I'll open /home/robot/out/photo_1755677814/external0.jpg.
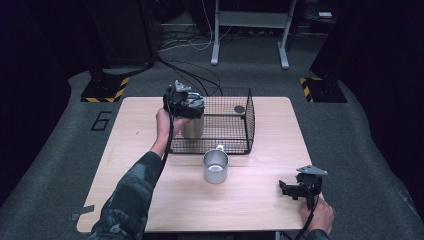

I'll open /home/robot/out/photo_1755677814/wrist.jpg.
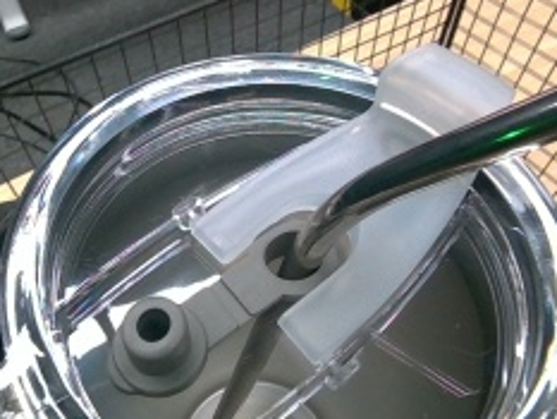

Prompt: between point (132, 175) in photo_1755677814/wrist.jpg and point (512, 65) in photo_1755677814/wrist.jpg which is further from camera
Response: point (512, 65) in photo_1755677814/wrist.jpg

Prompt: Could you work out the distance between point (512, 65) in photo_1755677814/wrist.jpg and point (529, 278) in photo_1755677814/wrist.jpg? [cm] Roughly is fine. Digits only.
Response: 40

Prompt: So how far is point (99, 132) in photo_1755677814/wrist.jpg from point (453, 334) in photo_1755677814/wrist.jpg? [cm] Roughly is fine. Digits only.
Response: 8

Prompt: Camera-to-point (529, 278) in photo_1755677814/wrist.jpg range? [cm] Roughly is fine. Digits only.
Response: 9

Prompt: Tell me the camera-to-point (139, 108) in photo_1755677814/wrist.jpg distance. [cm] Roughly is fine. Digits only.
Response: 11

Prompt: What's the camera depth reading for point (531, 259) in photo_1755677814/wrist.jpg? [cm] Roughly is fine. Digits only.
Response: 9

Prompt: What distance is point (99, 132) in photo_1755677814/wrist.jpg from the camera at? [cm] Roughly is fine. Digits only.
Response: 10

